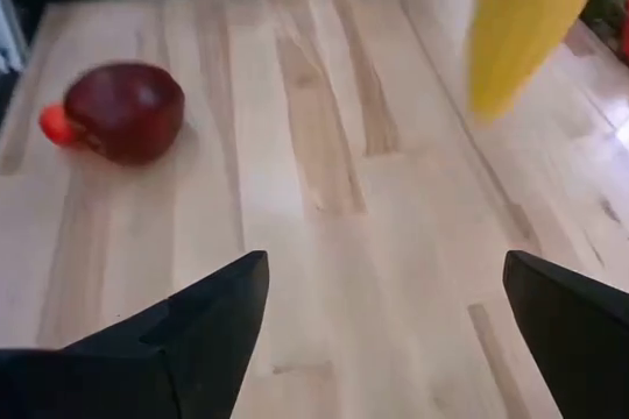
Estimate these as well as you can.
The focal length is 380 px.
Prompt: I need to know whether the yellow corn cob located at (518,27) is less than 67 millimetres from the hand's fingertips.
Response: Nope

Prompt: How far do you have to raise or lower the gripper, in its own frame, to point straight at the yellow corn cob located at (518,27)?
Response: Up by 69 millimetres

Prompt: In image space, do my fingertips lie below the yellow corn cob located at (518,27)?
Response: Yep

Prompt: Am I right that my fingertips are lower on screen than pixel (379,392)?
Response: Nope

